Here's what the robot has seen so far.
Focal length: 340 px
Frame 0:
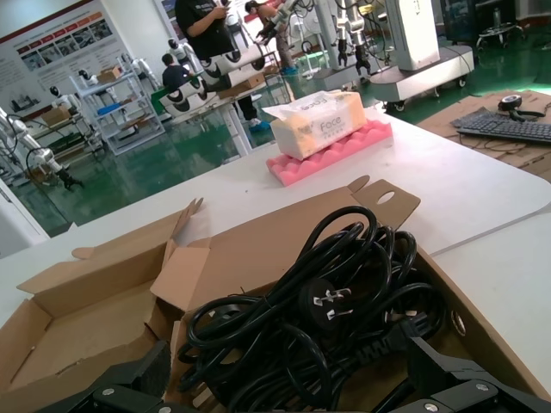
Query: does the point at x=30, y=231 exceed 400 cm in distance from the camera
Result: Nope.
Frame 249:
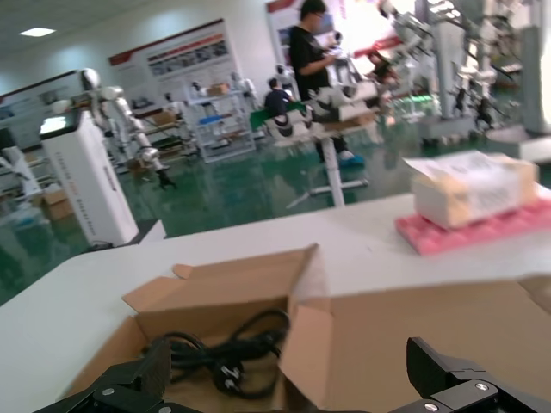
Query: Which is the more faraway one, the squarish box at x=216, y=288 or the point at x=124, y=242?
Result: The point at x=124, y=242.
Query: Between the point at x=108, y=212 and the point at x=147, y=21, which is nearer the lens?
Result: The point at x=108, y=212.
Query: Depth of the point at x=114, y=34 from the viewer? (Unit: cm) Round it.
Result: About 607 cm.
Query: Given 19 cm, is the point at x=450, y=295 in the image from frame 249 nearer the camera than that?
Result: Nope.
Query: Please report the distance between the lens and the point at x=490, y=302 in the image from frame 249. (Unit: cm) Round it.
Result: About 38 cm.
